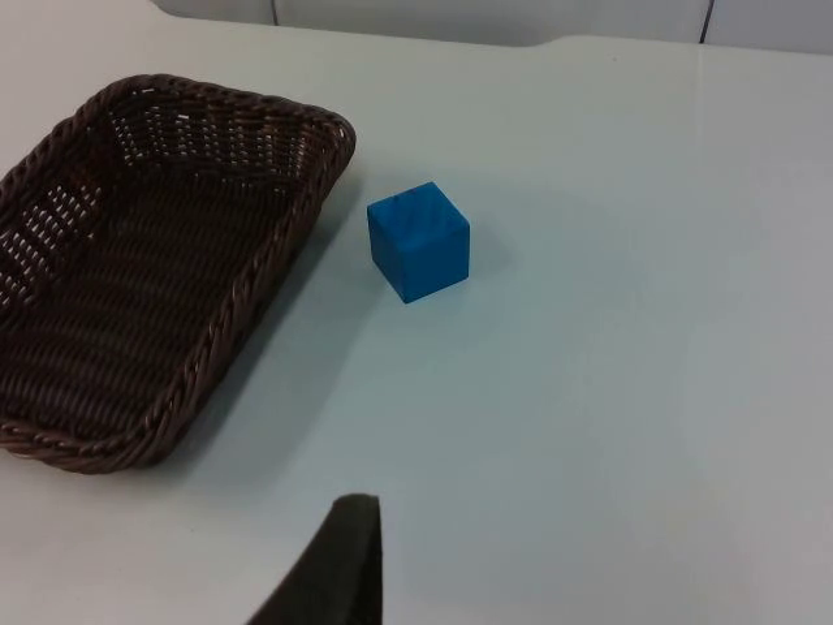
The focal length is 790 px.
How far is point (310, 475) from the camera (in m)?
0.431
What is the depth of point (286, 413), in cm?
45.8
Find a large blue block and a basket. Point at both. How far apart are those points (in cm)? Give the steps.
Large blue block: pixel (418, 228), depth ≈ 48.4 cm
Basket: pixel (158, 220), depth ≈ 55.0 cm
Gap in the image plane ≈ 17.9 cm
Depth gap = 55.0 − 48.4 = 6.6 cm
Distance = √(gap in the image plane² + depth gap²) = √(17.9² + 6.6²) = 19.1 cm
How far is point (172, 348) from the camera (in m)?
0.476
